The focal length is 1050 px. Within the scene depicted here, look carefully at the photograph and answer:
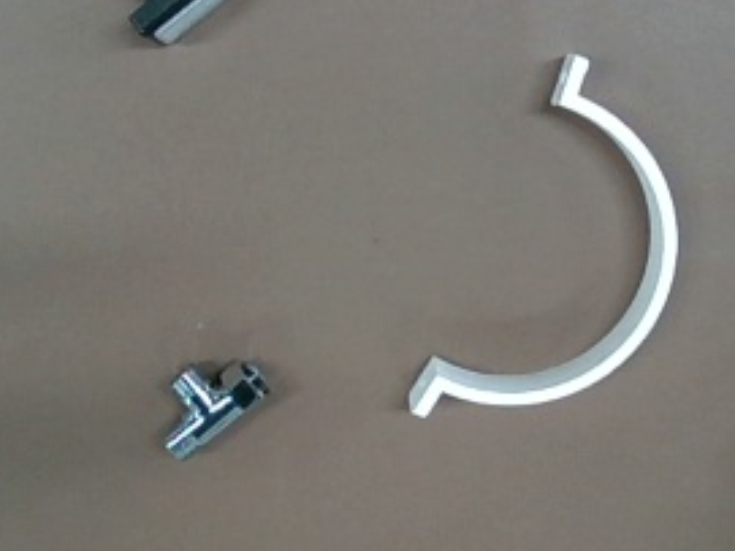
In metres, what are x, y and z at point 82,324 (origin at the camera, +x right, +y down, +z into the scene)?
(-0.145, 0.024, 0.534)

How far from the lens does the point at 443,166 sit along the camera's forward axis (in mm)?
522

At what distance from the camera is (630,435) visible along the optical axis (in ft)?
1.812

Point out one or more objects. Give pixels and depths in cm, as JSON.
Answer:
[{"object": "white curved plastic strip", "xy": [663, 264], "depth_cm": 51.8}]

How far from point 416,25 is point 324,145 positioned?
0.074m

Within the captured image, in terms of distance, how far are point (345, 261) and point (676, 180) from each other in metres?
0.171

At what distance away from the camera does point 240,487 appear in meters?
0.554

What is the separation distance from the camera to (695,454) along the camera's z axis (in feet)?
1.822

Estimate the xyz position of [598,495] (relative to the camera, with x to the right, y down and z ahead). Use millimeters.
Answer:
(121, 115, 559)

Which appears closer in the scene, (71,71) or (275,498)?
(71,71)

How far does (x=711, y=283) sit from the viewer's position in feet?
1.761

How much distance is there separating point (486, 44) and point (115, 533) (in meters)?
0.316

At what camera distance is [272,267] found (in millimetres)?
530

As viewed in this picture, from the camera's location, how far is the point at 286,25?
506mm

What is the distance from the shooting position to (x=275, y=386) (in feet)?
1.781

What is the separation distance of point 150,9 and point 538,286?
0.233m
